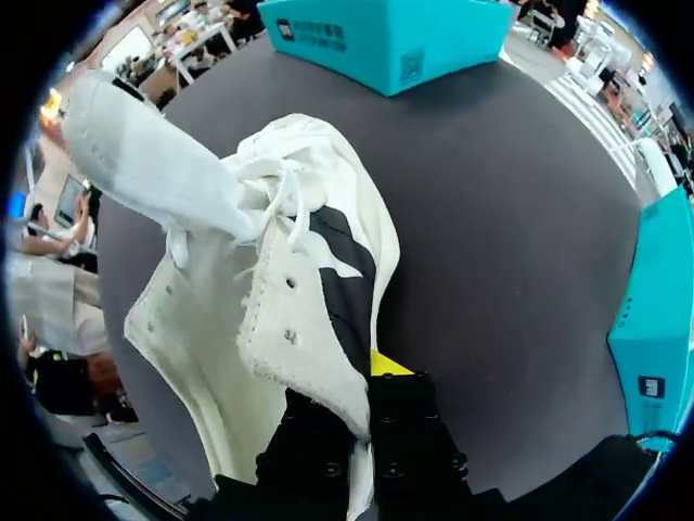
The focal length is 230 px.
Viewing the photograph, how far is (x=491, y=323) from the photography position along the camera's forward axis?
0.171 meters

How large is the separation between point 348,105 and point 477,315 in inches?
10.74

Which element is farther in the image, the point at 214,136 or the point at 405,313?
the point at 214,136

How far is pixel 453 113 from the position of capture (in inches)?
8.54

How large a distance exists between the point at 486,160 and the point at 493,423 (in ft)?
0.875

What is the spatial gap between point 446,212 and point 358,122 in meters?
0.145

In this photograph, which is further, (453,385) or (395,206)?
(395,206)

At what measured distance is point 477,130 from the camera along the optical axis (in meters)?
0.209

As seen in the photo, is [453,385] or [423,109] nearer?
[453,385]

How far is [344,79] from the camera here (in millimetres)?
246

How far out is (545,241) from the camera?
17.7 cm

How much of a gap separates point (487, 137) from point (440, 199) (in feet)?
0.379

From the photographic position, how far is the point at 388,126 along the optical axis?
0.719 ft

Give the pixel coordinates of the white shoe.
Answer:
(293, 294)

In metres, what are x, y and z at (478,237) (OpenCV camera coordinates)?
(0.105, -0.027, 0.186)

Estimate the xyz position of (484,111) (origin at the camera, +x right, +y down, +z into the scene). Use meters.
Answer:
(0.158, -0.203, 0.215)

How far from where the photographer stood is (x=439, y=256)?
0.187m

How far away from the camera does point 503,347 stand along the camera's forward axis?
0.541 feet
